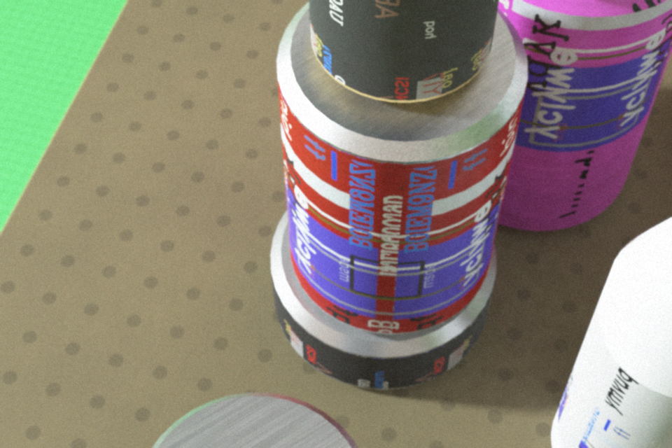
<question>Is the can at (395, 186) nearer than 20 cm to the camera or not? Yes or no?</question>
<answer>no</answer>
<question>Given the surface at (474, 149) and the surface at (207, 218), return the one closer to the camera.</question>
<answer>the surface at (474, 149)</answer>
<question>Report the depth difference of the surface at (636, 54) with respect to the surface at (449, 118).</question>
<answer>roughly 6.2 cm</answer>
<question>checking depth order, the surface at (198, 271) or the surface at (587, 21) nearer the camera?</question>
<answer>the surface at (587, 21)</answer>
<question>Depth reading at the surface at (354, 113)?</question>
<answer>roughly 32.0 cm</answer>
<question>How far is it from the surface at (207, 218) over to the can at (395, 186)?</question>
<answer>roughly 16.6 cm</answer>
